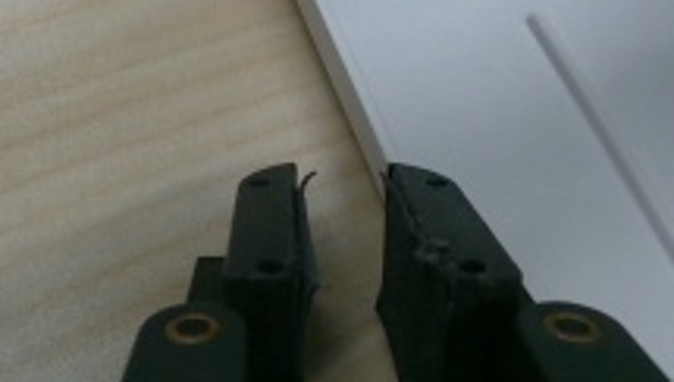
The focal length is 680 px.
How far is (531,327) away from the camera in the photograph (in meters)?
0.068

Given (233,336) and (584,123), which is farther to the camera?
(584,123)

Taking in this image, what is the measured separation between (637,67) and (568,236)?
0.175ft

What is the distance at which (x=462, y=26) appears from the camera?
13.1cm

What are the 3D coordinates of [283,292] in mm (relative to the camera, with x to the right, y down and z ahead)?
(-6, 11, 72)

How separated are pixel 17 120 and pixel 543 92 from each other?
9.6cm

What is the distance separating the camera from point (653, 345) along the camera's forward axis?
0.302 feet

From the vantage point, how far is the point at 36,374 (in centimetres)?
9.9

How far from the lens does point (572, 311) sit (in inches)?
2.78

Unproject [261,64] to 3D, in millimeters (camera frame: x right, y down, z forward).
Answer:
(-15, -25, 133)

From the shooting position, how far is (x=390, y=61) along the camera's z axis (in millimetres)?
126

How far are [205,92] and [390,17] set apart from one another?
0.038 m

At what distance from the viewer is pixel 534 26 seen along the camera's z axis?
134 mm

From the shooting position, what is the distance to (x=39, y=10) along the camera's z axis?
129mm

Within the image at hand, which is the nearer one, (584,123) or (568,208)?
(568,208)

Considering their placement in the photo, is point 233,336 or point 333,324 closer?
point 233,336

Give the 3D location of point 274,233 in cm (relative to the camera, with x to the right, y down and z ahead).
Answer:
(-0.7, 0.5, 8.0)

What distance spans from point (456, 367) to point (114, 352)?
2.19 inches

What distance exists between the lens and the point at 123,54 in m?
0.128

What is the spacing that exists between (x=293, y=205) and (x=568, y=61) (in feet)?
0.233

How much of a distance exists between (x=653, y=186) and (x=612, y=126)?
0.50 inches

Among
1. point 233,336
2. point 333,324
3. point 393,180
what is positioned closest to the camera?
point 233,336

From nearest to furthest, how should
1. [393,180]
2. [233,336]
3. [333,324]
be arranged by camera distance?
[233,336]
[393,180]
[333,324]
